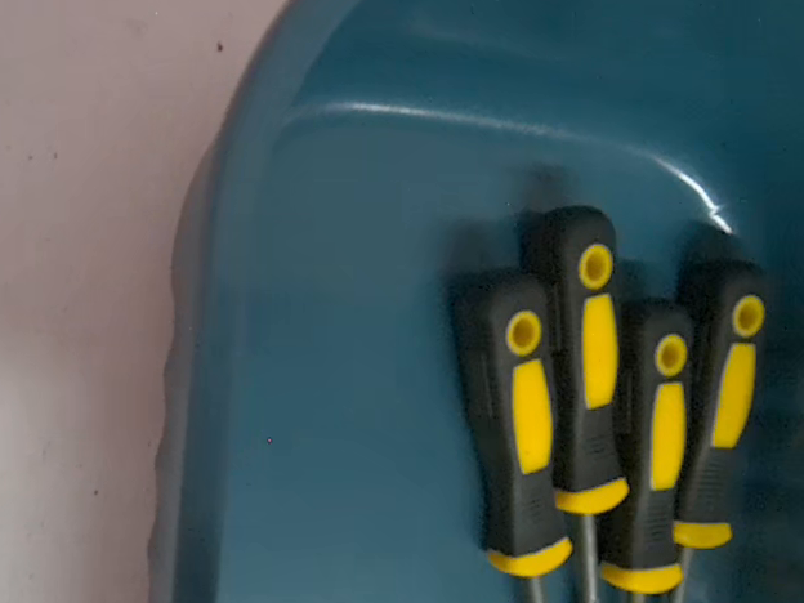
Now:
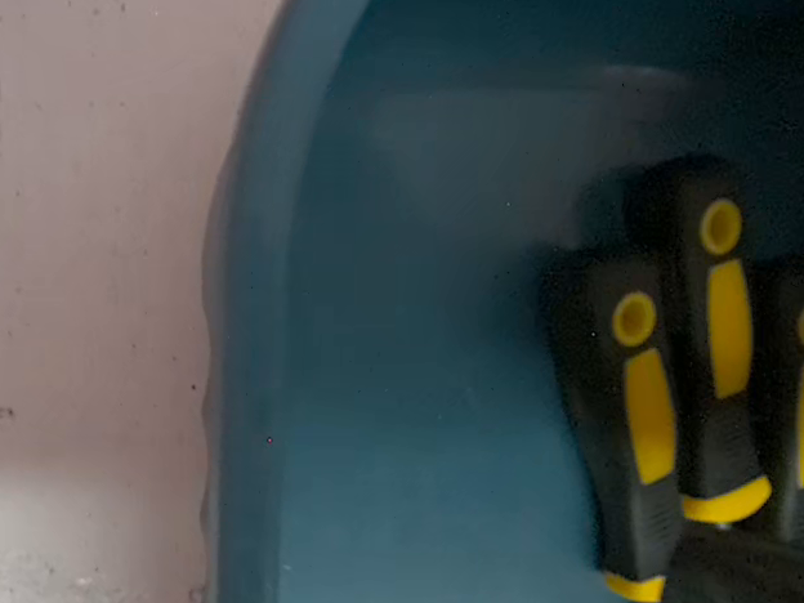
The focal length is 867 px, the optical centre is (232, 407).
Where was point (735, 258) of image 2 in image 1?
moved
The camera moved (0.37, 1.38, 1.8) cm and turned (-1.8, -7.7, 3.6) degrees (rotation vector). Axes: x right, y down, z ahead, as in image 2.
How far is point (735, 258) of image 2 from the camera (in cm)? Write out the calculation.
Match in image 1: it moved, so can't triangulate
Depth by eye ≈ 14.4 cm
